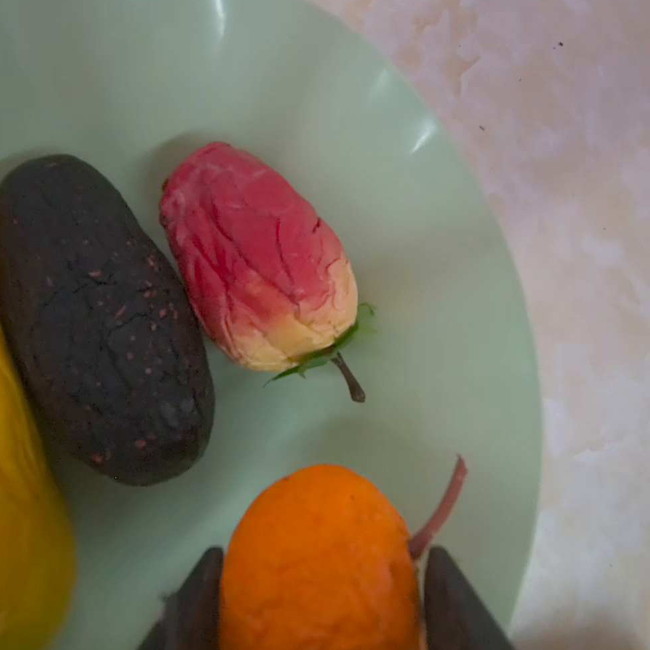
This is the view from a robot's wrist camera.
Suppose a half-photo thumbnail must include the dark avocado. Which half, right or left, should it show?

Left

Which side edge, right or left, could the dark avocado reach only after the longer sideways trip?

Right

